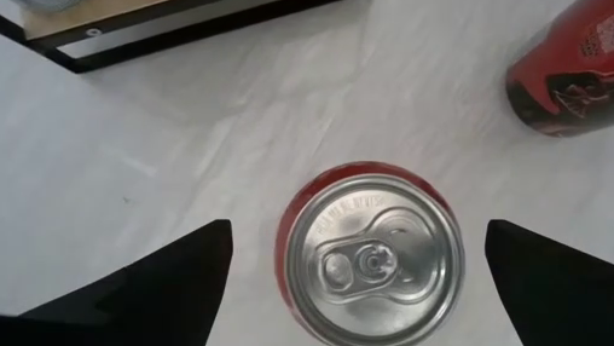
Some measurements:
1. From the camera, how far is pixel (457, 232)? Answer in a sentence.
Measured from the camera, pixel (457, 232) is 116 mm away.
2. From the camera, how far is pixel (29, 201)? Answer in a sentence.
Measured from the camera, pixel (29, 201) is 251 mm away.
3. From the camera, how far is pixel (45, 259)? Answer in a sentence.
Measured from the camera, pixel (45, 259) is 248 mm away.
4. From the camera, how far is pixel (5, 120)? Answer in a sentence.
Measured from the camera, pixel (5, 120) is 256 mm away.
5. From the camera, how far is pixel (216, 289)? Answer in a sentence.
Measured from the camera, pixel (216, 289) is 96 mm away.
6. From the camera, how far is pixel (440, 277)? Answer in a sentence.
Measured from the camera, pixel (440, 277) is 115 mm away.
